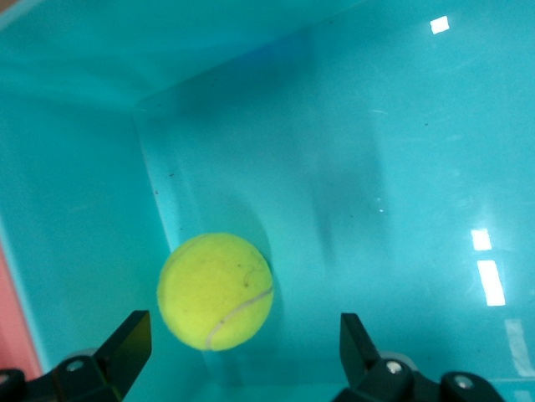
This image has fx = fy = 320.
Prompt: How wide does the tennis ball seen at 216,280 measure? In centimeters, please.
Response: 6.3 cm

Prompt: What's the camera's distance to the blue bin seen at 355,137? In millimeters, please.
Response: 181 mm

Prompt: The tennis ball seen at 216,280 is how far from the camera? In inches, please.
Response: 6.5 in

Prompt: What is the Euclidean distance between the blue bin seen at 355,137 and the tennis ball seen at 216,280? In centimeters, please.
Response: 10.9 cm

